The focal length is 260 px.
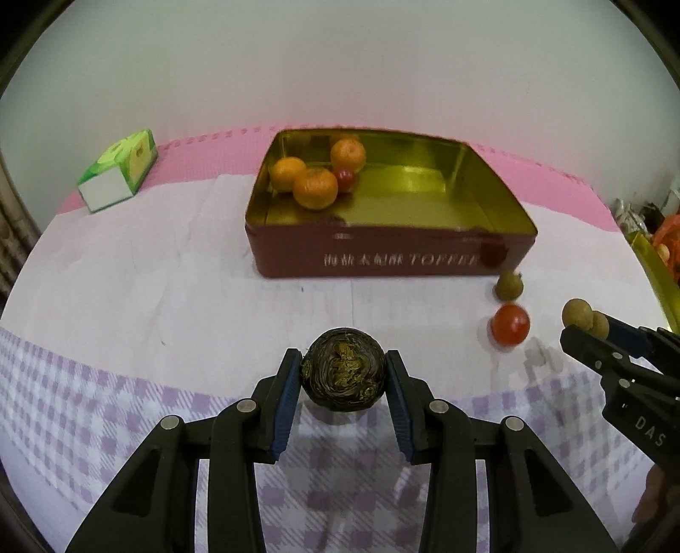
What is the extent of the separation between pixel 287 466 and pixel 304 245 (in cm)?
13.7

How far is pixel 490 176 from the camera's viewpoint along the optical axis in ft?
0.773

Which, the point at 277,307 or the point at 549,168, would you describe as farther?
the point at 549,168

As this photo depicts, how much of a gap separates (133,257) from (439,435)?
0.935ft

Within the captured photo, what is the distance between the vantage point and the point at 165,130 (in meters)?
0.337

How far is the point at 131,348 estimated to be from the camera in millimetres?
150

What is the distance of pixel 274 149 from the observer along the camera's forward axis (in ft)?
0.794

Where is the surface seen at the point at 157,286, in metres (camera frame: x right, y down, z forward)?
(-0.158, -0.001, 0.184)

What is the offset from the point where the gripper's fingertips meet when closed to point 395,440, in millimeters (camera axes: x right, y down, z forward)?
(31, 54, 1)

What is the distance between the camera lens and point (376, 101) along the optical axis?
0.338m

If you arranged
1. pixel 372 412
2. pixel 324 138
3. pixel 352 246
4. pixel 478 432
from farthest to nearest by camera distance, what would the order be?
pixel 324 138 > pixel 352 246 > pixel 372 412 > pixel 478 432

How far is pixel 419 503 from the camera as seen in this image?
10.8 cm

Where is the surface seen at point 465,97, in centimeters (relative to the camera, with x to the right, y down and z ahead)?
(20.4, -31.7, 31.4)

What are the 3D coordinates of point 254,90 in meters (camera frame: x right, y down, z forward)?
(-0.140, -0.315, 0.313)

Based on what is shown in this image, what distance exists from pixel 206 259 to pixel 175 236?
0.191ft

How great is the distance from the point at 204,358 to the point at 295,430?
0.252 ft

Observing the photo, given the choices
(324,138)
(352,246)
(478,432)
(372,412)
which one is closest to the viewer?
(478,432)

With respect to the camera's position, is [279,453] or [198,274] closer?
[279,453]

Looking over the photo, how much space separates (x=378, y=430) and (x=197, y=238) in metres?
0.220

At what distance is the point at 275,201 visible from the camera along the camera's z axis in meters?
0.248

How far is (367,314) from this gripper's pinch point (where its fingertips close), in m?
0.056

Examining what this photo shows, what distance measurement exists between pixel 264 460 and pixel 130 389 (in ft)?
0.475

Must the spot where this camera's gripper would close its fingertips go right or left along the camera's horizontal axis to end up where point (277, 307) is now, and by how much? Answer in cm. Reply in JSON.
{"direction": "left", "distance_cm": 4.5}

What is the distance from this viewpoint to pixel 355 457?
0.412 feet

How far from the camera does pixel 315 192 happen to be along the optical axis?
0.221m

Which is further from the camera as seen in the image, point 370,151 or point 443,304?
point 370,151

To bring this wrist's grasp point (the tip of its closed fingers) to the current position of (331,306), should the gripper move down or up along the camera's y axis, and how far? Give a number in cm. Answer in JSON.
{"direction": "up", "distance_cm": 2.2}
